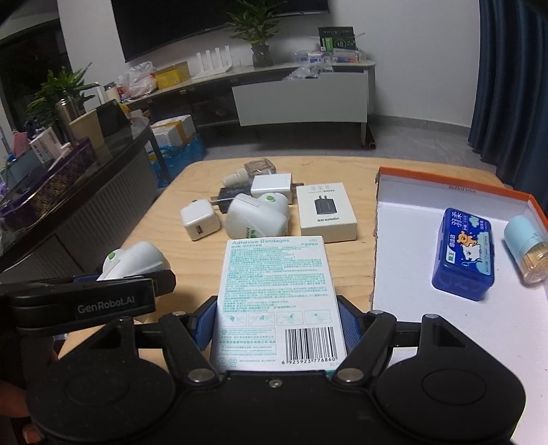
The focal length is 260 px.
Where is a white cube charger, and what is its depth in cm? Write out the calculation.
Position in the image: (199, 221)
Endpoints: (183, 227), (215, 211)
Span in the image = √((215 − 183)² + (227 − 211)²) = 36 px
Actual span ≈ 4.0 cm
Depth = focal length × actual span ÷ span in the image = 260 × 4.0 ÷ 36 = 28.9 cm
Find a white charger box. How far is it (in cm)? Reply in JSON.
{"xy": [325, 211], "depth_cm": 25.5}
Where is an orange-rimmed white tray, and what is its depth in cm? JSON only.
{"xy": [445, 181], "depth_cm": 23.8}
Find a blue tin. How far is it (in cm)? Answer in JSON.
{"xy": [464, 253], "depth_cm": 17.6}
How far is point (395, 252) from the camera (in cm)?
23.2
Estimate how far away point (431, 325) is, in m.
0.07
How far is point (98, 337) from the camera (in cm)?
6.6
